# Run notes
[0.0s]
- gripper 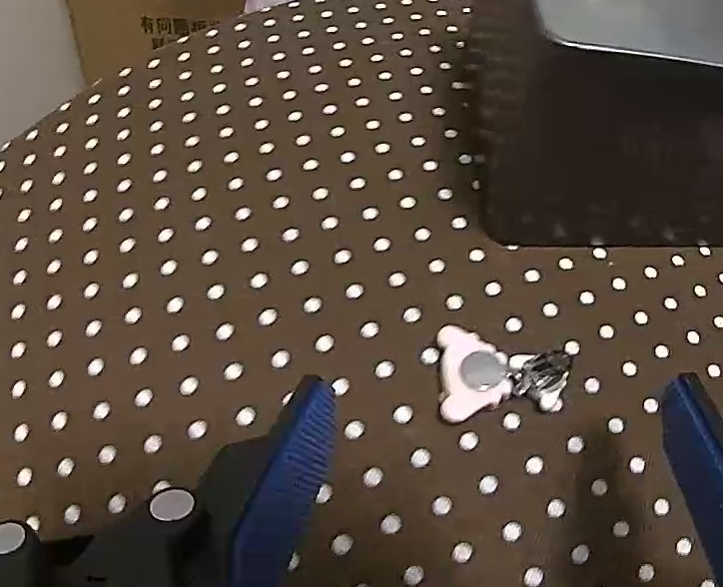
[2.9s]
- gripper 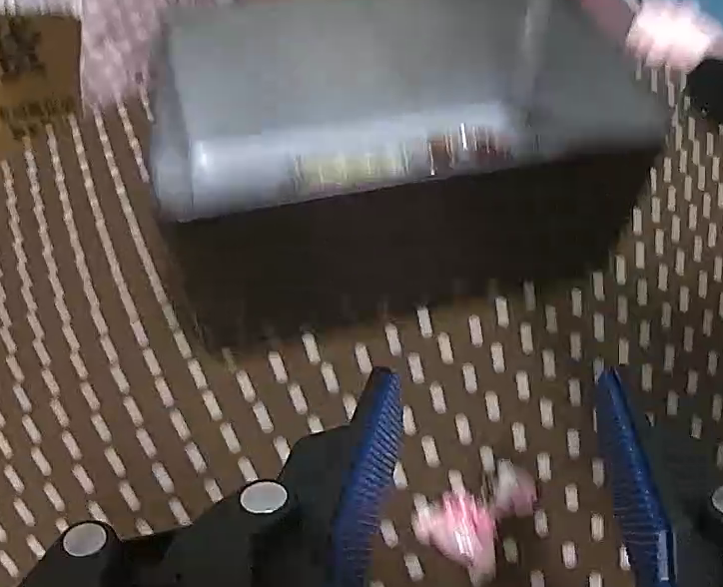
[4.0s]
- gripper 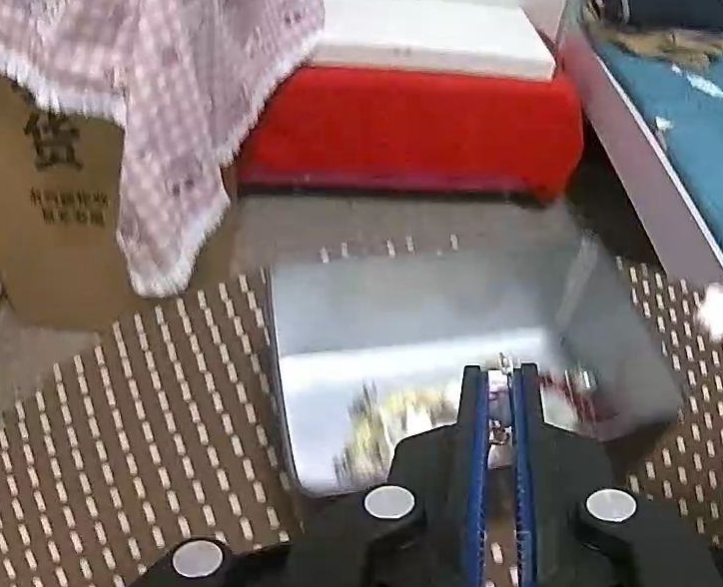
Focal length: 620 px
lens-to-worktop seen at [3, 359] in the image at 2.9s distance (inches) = 7.5
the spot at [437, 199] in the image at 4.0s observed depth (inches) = 58.7
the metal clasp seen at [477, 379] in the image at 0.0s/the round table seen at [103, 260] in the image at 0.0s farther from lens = round table
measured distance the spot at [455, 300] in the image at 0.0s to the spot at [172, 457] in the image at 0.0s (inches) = 3.3
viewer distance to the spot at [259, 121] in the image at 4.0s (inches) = 49.6
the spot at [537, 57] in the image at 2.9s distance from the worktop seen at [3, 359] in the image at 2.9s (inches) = 9.1
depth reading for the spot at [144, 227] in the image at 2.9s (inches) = 8.8
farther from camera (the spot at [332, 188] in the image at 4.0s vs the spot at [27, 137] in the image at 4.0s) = spot at [332, 188] in the image at 4.0s
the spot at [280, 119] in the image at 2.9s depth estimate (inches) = 9.3
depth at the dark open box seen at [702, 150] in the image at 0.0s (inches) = 5.4
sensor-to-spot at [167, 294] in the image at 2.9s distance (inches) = 8.1
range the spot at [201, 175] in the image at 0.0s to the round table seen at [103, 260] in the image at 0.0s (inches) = 1.6
